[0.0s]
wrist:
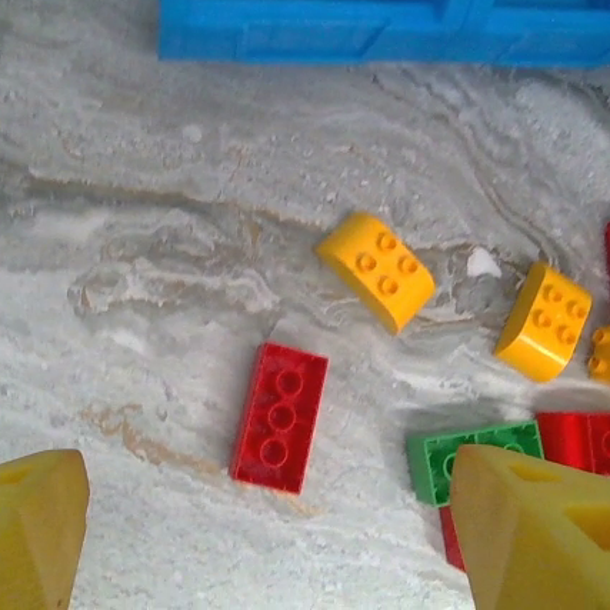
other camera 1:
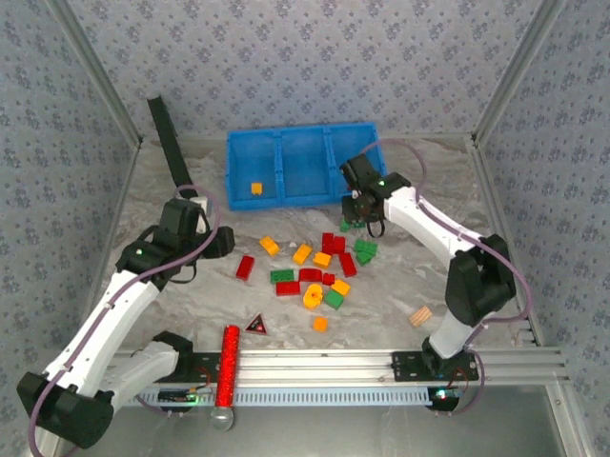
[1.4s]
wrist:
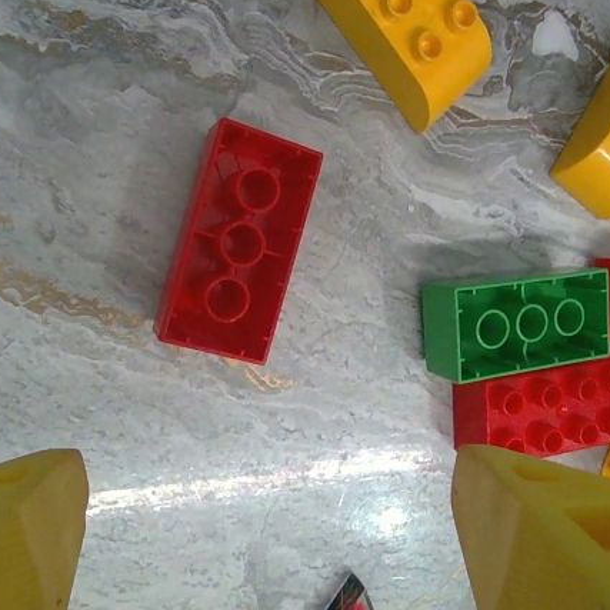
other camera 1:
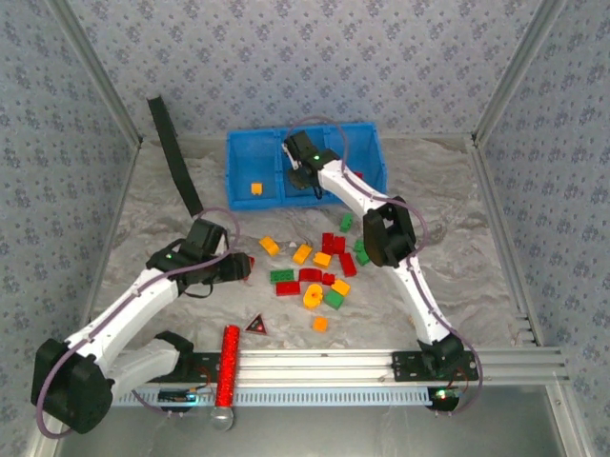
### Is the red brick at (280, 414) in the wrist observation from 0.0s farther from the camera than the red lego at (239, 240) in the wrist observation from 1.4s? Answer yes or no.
yes

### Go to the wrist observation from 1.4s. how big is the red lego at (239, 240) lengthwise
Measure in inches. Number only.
2.5

